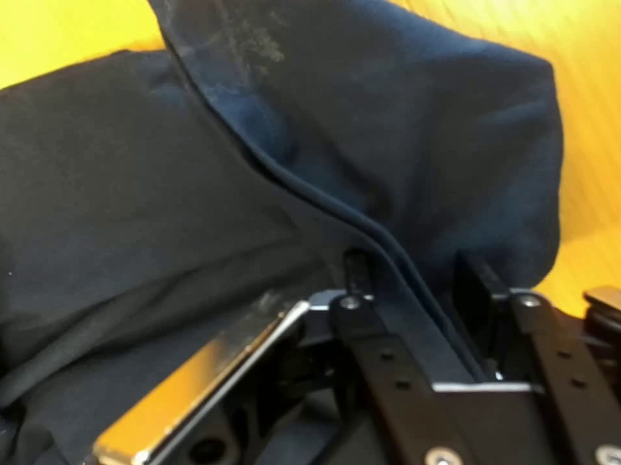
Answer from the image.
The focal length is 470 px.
Of the two, the point at (11, 325) and the point at (305, 345), which one is farther back? Answer: Farther: the point at (11, 325)
What's the straight distance from the point at (328, 305) over to the point at (305, 345), in mm? No need to be exact. Answer: 14 millimeters or so.
For this image, determine the depth of the point at (563, 281). Report lengths in mm. No need to be exact. Answer: The depth is 189 millimeters.
Is the point at (175, 294) less than 89 millimeters away from where the picture was taken? Answer: No
